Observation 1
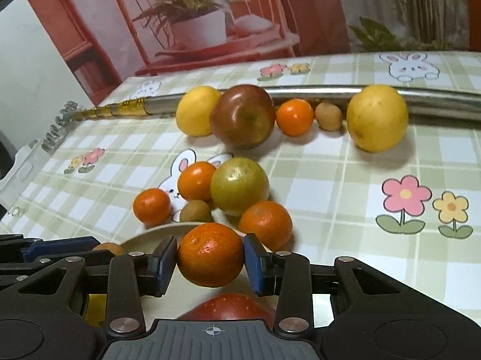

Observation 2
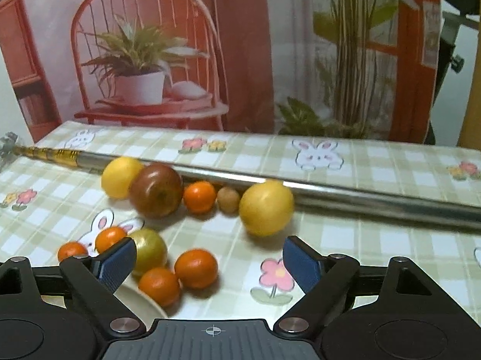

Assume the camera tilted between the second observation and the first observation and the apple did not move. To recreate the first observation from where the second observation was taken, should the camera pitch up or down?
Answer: down
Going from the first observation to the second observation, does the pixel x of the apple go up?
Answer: no
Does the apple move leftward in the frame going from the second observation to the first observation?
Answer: no
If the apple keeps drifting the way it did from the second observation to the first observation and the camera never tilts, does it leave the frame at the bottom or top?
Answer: top
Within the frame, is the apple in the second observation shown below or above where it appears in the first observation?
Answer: below
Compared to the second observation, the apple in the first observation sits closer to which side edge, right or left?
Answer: right
